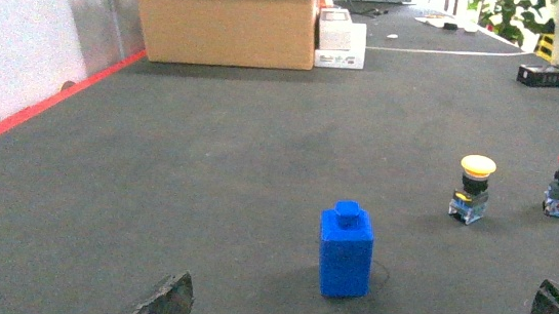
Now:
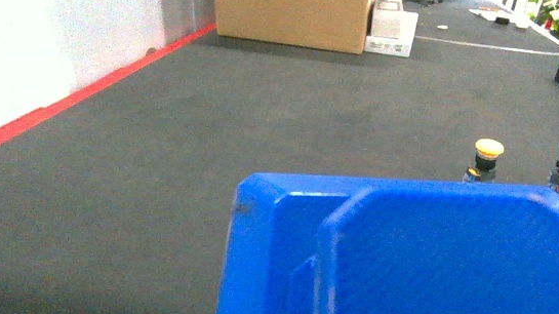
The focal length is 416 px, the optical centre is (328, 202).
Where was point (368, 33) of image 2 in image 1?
[317, 46]
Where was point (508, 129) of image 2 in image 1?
[483, 138]
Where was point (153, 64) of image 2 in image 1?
[68, 99]
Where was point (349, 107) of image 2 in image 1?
[303, 129]
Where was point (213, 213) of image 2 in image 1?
[134, 293]
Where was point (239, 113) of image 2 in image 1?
[172, 149]
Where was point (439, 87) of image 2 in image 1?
[400, 98]
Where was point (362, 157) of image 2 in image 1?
[325, 190]
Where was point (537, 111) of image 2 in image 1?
[509, 115]
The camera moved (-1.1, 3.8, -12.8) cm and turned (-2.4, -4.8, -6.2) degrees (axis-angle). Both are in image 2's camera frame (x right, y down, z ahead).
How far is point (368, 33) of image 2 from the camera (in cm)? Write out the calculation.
Match in image 1: (317, 46)
Lens distortion: small
Without the rotation = (317, 46) rotated by (2.4, 4.8, 6.2) degrees = (370, 27)
Disparity in y = 27 - 33 = -6 px, too small to triangulate
Estimated depth ≈ 129.6 cm
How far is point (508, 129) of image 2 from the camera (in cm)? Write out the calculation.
Match in image 1: (483, 138)
Lens distortion: small
Without the rotation = (483, 138) rotated by (2.4, 4.8, 6.2) degrees = (533, 137)
Disparity in x = 533 - 508 = 25 px
Pixels from centre = 533 - 328 = 205 px
Depth = (focal length × move right - pixels from centre × move ahead) / disparity = (416 × (-1.1) - 205 × (-12.8)) / 25 = (-457.6 - (-2624)) / 25 = 2166.4 / 25 = 86.7 cm
